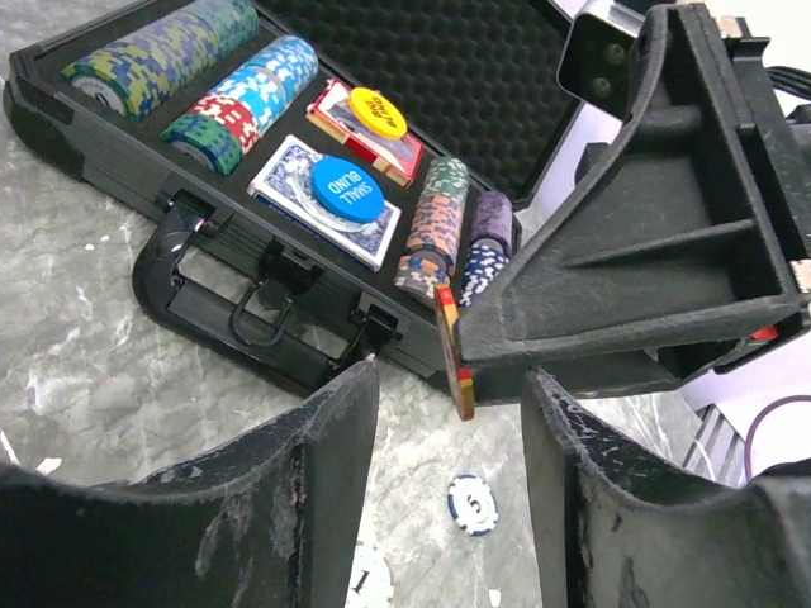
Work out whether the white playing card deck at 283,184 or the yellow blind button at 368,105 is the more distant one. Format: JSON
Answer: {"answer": "yellow blind button"}
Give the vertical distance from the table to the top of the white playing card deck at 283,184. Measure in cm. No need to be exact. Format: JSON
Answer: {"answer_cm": 6}
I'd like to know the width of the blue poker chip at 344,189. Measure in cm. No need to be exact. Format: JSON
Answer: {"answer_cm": 5}
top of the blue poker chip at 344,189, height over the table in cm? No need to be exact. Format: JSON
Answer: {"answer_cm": 7}
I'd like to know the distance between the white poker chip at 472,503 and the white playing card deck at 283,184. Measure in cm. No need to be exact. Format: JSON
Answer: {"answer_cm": 23}
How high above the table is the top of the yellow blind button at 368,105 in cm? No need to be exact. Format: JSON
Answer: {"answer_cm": 8}
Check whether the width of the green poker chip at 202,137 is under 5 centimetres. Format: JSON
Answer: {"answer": true}
